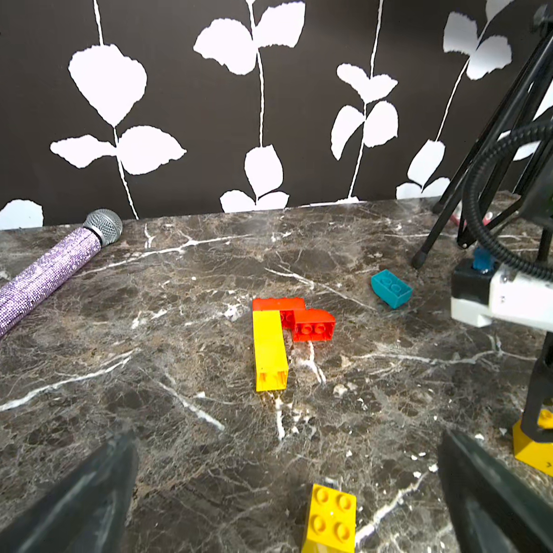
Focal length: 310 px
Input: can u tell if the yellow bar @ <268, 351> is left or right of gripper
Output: left
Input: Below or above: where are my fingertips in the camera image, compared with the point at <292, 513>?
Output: above
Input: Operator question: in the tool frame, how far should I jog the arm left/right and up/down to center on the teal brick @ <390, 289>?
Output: right: 14.9 centimetres, down: 12.9 centimetres
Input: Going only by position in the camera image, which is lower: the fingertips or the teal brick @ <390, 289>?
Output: the fingertips
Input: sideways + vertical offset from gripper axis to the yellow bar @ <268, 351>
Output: left: 1.4 centimetres, down: 12.7 centimetres
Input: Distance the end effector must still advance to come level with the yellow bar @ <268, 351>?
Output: 18.5 centimetres
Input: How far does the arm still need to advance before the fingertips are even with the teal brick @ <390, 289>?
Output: 30.7 centimetres
